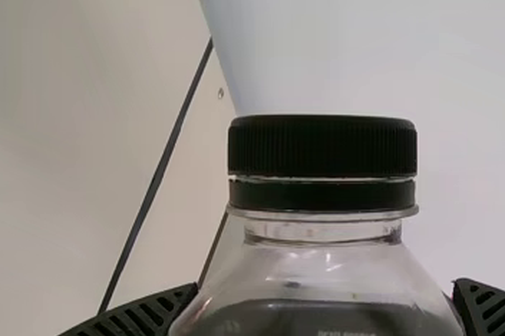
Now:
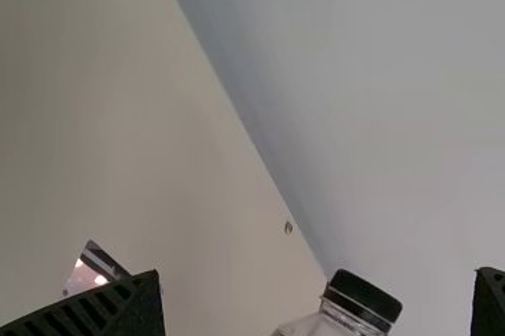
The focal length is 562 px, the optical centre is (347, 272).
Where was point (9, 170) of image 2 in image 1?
out of view
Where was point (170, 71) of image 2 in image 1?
out of view
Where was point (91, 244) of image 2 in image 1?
out of view
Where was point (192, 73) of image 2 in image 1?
out of view
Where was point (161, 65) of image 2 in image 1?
out of view
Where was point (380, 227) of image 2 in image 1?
out of view
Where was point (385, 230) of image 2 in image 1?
out of view
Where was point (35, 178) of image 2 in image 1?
out of view
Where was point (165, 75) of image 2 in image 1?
out of view
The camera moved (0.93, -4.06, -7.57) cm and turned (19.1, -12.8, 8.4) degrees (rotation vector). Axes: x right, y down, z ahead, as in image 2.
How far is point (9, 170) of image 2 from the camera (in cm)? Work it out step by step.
In image 1: out of view, so can't triangulate
Depth ≈ 31.8 cm
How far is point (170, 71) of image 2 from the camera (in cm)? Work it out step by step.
In image 1: out of view, so can't triangulate
Depth ≈ 44.1 cm
